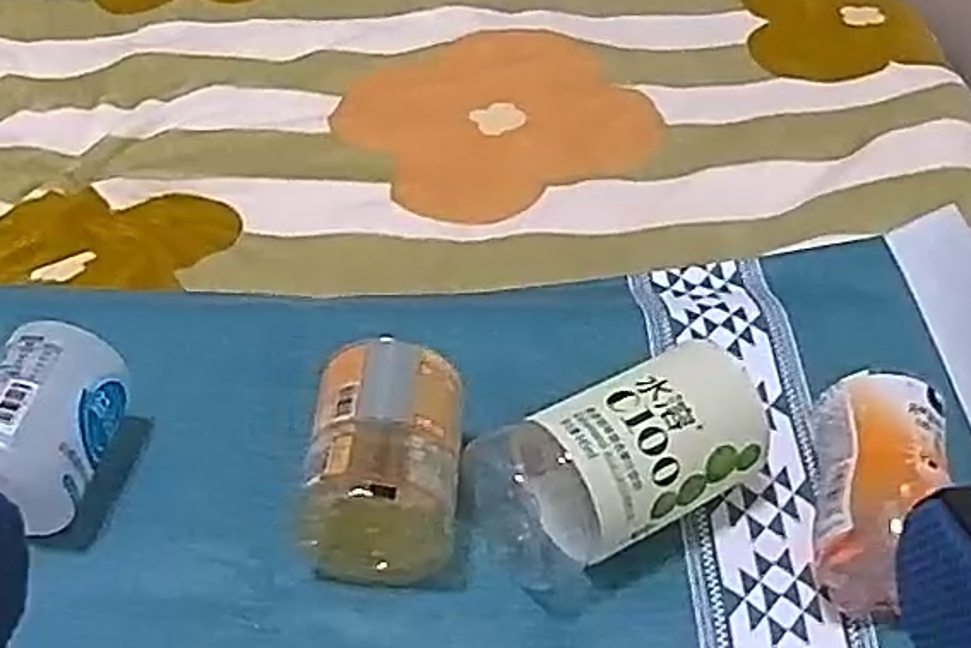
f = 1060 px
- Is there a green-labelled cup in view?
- Yes.
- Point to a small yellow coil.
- I don't see the small yellow coil anywhere in the frame.
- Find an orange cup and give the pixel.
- (877, 480)
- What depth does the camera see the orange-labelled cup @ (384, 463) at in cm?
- 36.9 cm.
